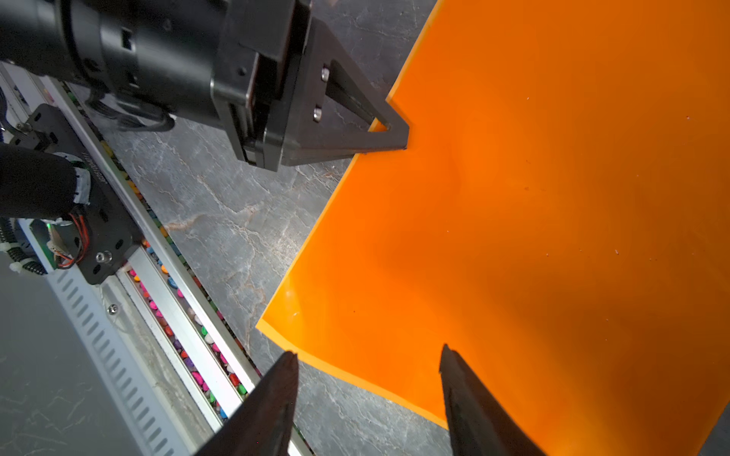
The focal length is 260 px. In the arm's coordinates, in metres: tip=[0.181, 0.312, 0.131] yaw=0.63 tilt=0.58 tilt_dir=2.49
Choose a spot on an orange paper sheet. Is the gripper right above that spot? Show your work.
Orange paper sheet: pixel (553, 197)
Going straight down, the gripper lands at: (389, 306)
Error right in the image ≈ 0.121 m
Error up in the image ≈ 0.075 m
Image right, in the arm's axes = (cos(yaw), sin(yaw)) = (cos(0.63), sin(0.63)) = (0.808, 0.589)
Image up, in the arm's axes = (-sin(yaw), cos(yaw)) = (-0.589, 0.808)
Move = error right × image right + error up × image up = 0.121 × (0.808, 0.589) + 0.075 × (-0.589, 0.808) = (0.054, 0.132) m
Goal = tip + move = (0.181, 0.312) + (0.054, 0.132) = (0.235, 0.444) m
Distance to move = √(0.054² + 0.132²) = 0.143 m
Lined up (within 0.02 m)? 0.143 ≥ 0.02, so no
